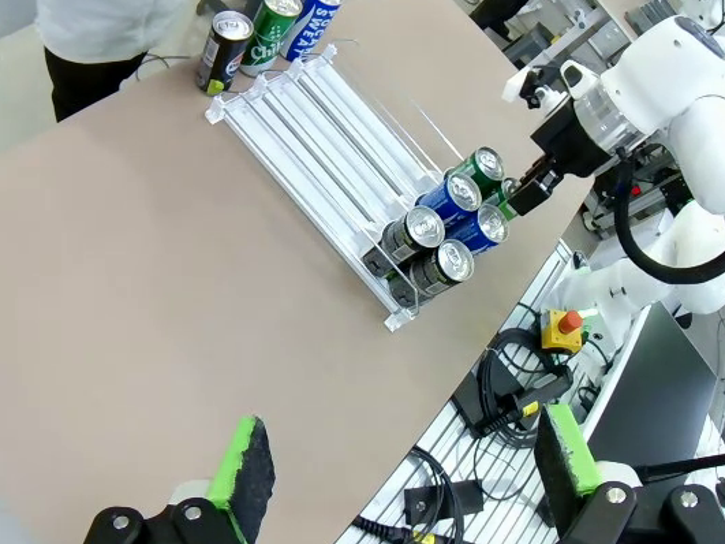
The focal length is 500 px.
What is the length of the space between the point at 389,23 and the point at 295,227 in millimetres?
498

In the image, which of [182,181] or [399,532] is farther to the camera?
[399,532]

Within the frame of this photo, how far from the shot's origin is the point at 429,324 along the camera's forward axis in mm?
673

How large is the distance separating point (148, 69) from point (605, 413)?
179.3 cm

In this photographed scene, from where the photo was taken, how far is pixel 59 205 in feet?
1.60

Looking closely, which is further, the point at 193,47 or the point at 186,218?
the point at 193,47

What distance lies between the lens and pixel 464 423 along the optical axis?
2.697 ft

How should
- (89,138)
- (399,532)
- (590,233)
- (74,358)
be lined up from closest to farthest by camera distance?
(74,358) → (89,138) → (399,532) → (590,233)

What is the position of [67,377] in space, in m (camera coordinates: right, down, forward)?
(-0.304, 0.108, 0.439)

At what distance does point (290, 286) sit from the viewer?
23.41 inches

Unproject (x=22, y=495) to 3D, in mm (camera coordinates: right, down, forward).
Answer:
(-342, 221, 375)

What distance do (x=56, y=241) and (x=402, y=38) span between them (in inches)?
27.39

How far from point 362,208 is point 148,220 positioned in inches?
11.29

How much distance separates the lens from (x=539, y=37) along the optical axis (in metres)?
2.35

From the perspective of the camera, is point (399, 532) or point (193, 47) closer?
point (399, 532)

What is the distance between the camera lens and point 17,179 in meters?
0.47

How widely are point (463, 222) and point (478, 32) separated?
25.27 inches

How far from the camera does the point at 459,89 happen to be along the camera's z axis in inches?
34.96

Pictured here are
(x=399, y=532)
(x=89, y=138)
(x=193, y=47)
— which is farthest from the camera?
(x=193, y=47)

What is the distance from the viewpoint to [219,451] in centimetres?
49.0

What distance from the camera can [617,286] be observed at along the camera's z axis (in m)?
0.91

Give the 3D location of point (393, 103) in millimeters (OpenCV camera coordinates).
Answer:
(52, -279, 787)

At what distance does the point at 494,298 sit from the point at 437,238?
0.24m
